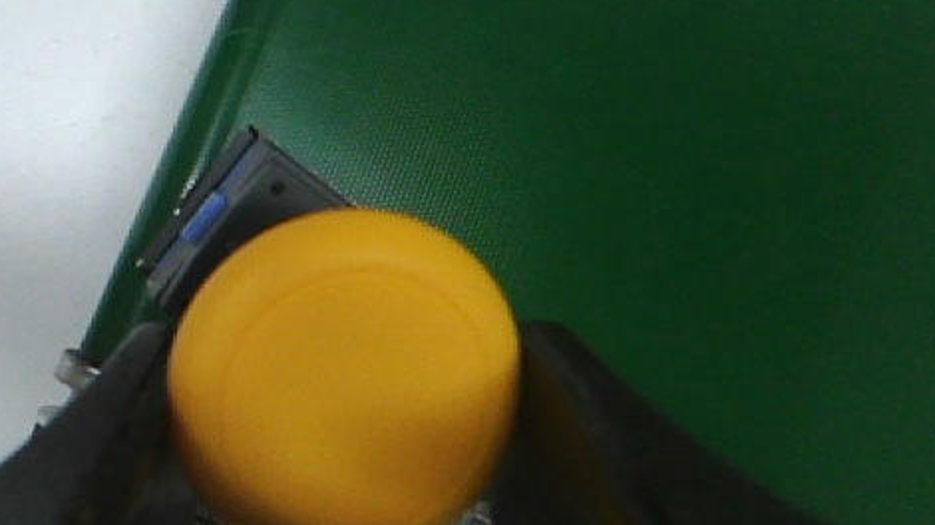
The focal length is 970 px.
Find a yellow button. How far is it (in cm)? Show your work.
Position in the image: (343, 372)
Endpoints: (170, 387), (516, 387)
Size in the image = 516 - 170 = 346 px
Physical size: about 3.9 cm
Depth = focal length * physical size / size in the image = 970 * 3.9 / 346 = 10.9 cm
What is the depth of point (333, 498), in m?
0.102
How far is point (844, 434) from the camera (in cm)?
21.3
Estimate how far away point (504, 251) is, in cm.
19.5
